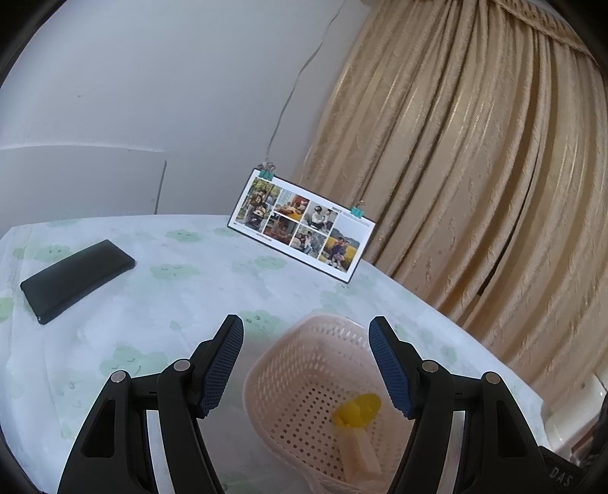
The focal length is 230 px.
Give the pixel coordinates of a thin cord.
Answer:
[291,94]

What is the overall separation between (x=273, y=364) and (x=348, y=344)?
96 millimetres

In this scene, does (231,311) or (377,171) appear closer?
(231,311)

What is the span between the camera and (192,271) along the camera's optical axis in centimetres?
31.0

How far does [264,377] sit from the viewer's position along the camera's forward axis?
0.502 feet

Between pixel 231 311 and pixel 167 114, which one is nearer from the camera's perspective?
pixel 231 311

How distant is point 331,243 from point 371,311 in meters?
0.163

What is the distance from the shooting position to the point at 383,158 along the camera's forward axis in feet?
2.963

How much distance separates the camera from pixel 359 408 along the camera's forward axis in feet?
0.600

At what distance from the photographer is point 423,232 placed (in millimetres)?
832

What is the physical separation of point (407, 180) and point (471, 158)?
30.2 cm

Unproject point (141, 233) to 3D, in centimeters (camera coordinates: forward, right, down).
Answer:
(32.5, -27.5, -4.2)

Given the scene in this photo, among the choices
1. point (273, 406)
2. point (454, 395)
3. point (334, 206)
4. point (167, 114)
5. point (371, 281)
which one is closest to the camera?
point (454, 395)

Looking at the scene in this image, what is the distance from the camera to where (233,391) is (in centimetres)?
18.3

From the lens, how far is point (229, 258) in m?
0.386

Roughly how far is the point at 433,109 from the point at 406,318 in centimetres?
87.6

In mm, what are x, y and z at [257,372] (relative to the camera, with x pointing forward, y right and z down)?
(139, -31, 75)

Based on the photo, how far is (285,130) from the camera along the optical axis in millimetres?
1020

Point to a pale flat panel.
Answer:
(76, 182)
